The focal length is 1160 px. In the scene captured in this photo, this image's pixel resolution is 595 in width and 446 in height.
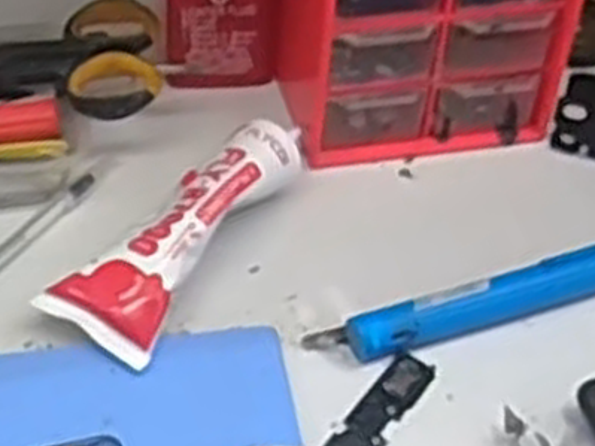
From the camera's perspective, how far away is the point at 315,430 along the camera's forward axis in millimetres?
465

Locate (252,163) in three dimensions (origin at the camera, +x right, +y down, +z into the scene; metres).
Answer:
(-0.020, -0.027, 0.520)

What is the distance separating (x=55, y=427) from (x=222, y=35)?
233 mm

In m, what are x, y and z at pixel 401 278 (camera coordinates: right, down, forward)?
(0.046, 0.024, 0.525)

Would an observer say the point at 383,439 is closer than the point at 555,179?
Yes

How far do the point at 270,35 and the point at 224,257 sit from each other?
0.441 ft

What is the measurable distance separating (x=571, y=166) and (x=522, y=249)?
0.228ft

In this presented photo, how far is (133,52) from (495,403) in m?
0.235

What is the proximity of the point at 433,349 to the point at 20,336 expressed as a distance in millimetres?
175

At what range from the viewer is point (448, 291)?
1.646 feet

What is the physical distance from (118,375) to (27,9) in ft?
0.715

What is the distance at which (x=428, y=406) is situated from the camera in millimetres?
480

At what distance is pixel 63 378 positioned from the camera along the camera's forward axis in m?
0.467

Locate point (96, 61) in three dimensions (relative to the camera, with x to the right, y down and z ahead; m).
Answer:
(-0.096, -0.077, 0.545)

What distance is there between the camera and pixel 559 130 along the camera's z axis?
23.84 inches

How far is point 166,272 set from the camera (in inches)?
18.99

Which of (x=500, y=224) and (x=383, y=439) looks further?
(x=500, y=224)

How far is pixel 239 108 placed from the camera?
61.2cm

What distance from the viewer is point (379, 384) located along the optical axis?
482 millimetres

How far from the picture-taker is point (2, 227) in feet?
1.752
